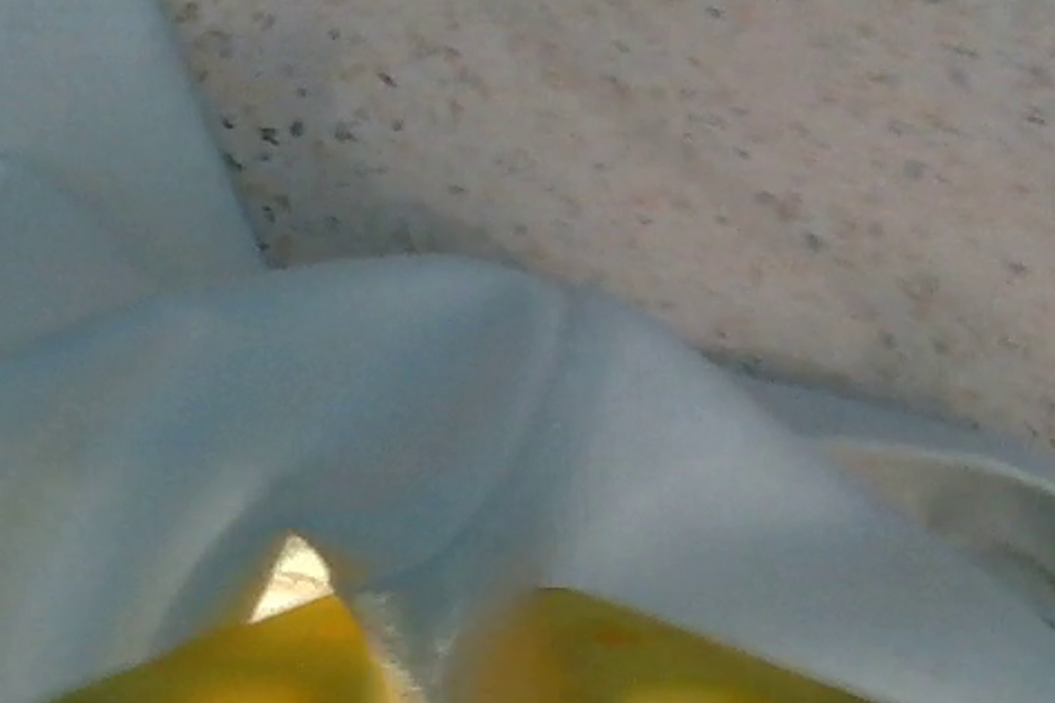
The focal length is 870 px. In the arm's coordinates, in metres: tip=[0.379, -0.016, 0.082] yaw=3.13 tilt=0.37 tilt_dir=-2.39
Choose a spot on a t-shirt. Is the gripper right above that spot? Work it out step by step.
T-shirt: pixel (413, 426)
Spot straight below the gripper: (391, 470)
Error right in the image ≈ 0.004 m
Error up in the image ≈ 0.006 m
Image right, in the arm's axes = (cos(yaw), sin(yaw)) = (cos(3.13), sin(3.13)) = (-1.000, 0.012)
Image up, in the arm's axes = (-sin(yaw), cos(yaw)) = (-0.012, -1.000)
Move = error right × image right + error up × image up = 0.004 × (-1.000, 0.012) + 0.006 × (-0.012, -1.000) = (-0.004, -0.006) m
New position = tip + move = (0.379, -0.016) + (-0.004, -0.006) = (0.375, -0.022) m
Length of the move = √((-0.004)² + (-0.006)²) = 0.007 m
Lined up (within 0.02 m)? 0.007 < 0.02, so yes
